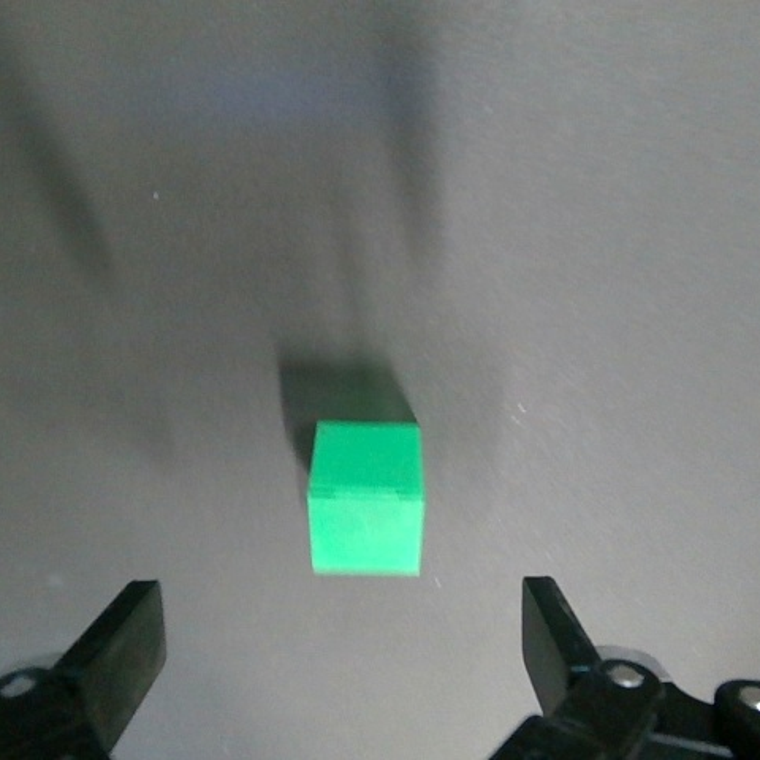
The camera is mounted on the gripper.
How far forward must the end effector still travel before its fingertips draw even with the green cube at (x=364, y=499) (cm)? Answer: about 2.0 centimeters
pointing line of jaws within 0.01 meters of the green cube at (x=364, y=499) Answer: no
